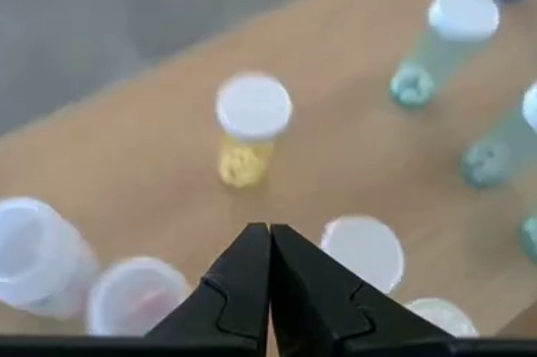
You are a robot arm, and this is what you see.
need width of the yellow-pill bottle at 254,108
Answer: The span of the yellow-pill bottle at 254,108 from edge to edge is 2.2 centimetres.
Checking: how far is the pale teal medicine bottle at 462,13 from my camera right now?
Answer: Along the camera's viewing axis, the pale teal medicine bottle at 462,13 is 18.9 centimetres out.
